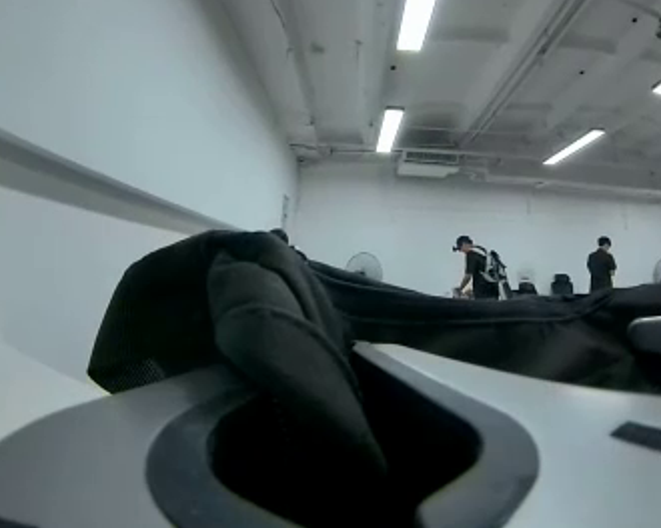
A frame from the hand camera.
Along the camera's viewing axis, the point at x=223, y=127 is 212.3 cm out.
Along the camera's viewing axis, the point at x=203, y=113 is 180.0 cm out.
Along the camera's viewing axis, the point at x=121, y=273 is 145.4 cm out.
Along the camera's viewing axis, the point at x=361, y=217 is 489.6 cm out.
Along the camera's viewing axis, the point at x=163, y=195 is 154.6 cm out.
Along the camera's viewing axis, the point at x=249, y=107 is 257.7 cm out.
